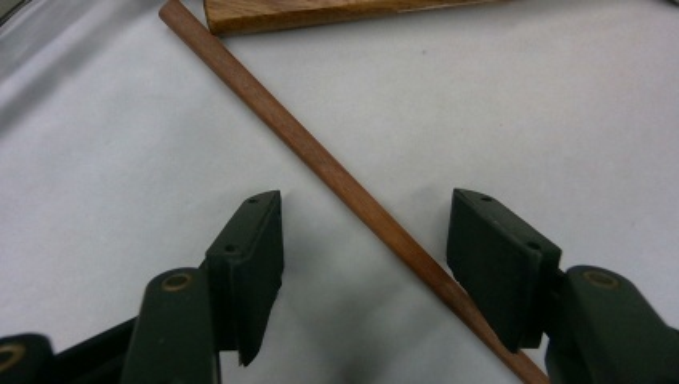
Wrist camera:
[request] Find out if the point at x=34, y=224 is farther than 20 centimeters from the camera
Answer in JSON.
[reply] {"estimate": false}
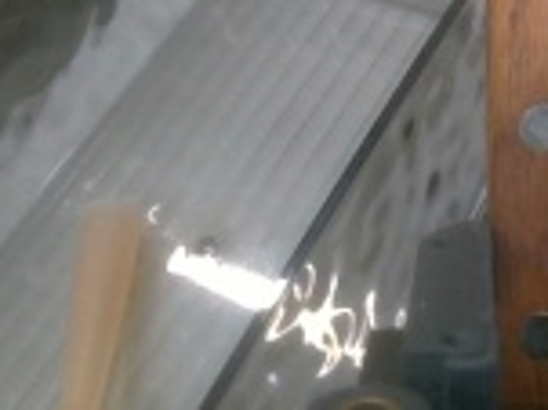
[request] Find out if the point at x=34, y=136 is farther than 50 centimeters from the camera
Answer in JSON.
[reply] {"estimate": false}
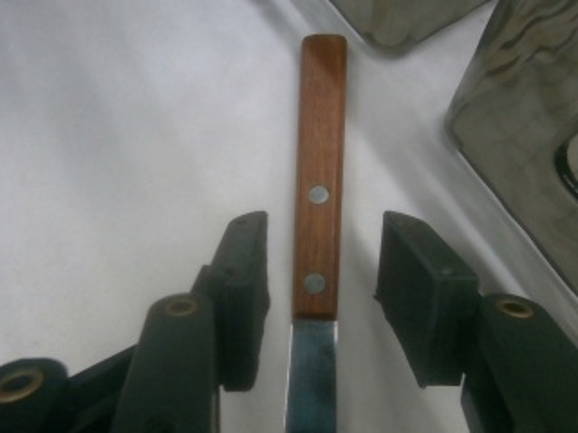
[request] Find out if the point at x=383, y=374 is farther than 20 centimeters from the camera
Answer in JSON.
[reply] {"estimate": false}
